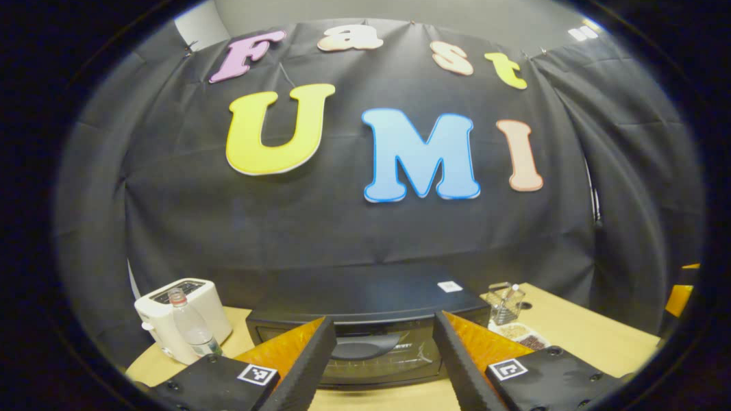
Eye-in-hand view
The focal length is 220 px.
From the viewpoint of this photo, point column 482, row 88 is 67.5 cm away.
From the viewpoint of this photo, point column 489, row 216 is 61.2 cm away.
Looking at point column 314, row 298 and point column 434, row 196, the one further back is point column 434, row 196.
